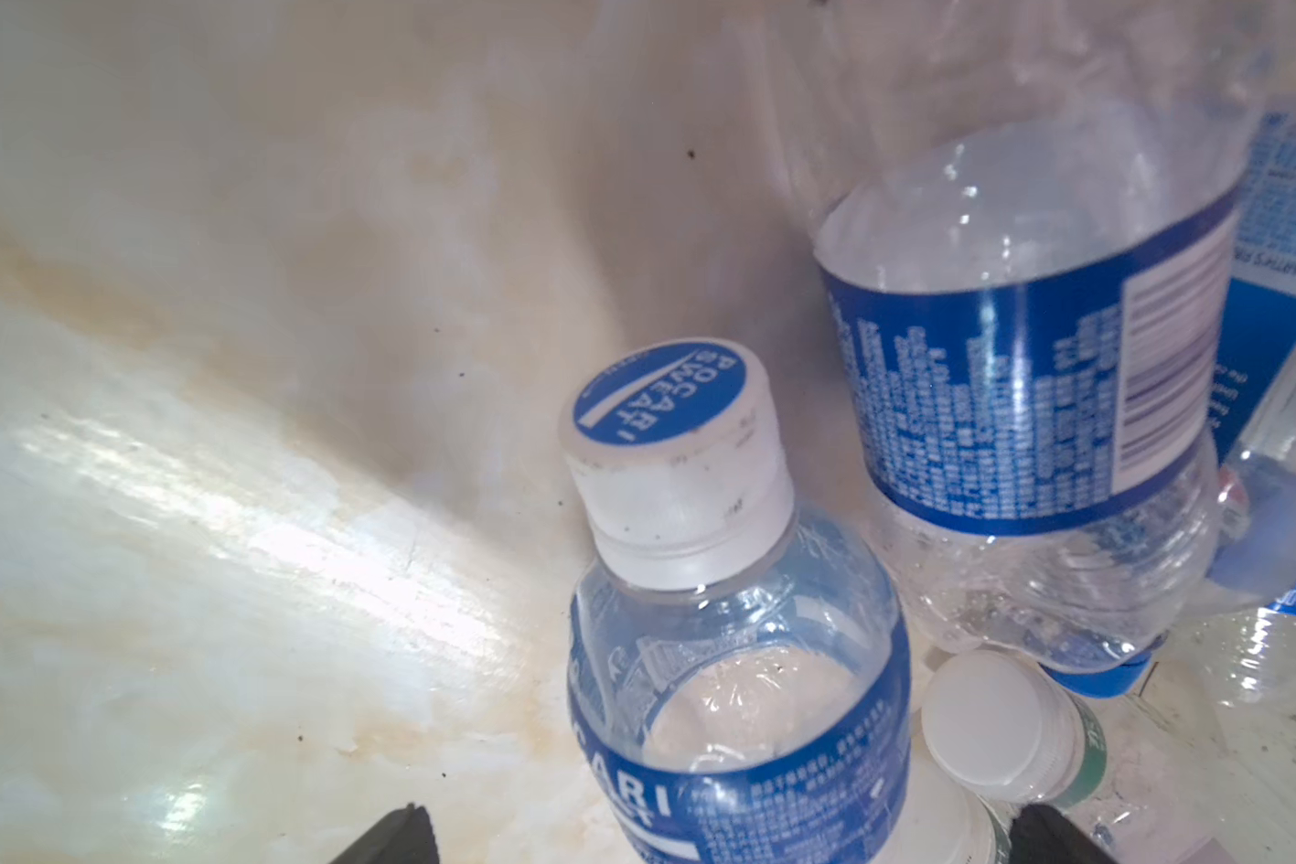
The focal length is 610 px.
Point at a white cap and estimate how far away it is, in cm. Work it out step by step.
Location: (672, 421)
Edge pixels: (580, 493), (779, 437)
Span in pixels = √((779 − 580)² + (493 − 437)²) = 207 px
Real span ≈ 2.8 cm
Distance from the camera = focal length × real span / span in pixels = 610 × 2.8 / 207 = 8.3 cm
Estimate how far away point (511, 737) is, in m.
0.154
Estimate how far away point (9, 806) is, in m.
0.113
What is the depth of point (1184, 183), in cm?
7.1
